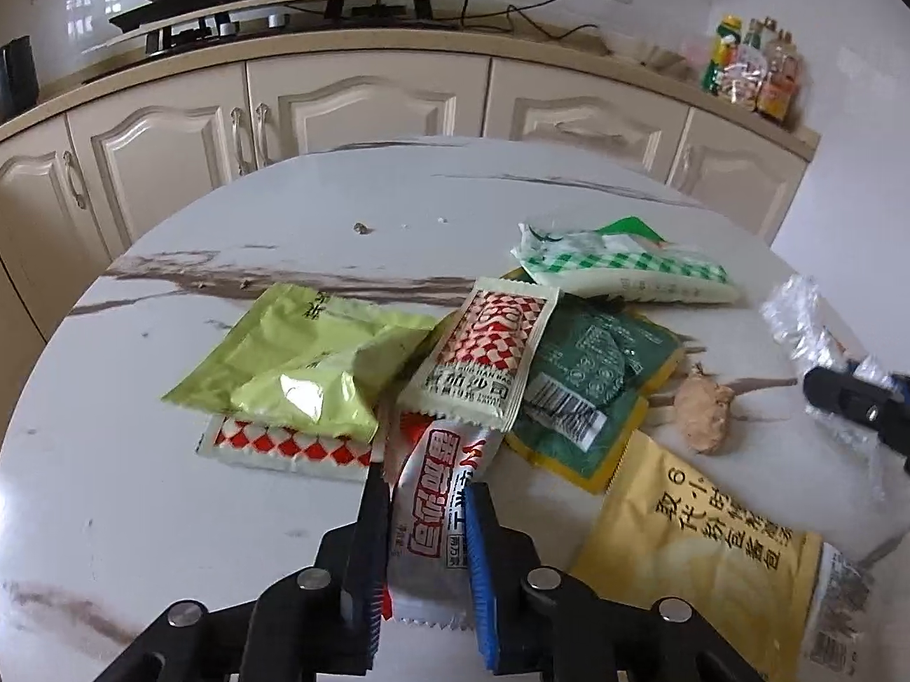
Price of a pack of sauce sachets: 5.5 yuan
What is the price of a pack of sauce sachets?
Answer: A pack of sauce sachets costs 5.5 yuan.
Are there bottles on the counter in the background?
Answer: Yes, at the right end.
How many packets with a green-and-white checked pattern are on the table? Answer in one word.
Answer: One
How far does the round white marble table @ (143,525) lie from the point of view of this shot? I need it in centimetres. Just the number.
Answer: 11.7
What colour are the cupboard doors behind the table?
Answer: Cream or off-white
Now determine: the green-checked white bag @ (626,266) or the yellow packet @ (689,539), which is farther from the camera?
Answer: green-checked white bag
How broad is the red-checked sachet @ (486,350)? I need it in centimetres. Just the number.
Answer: 3.4
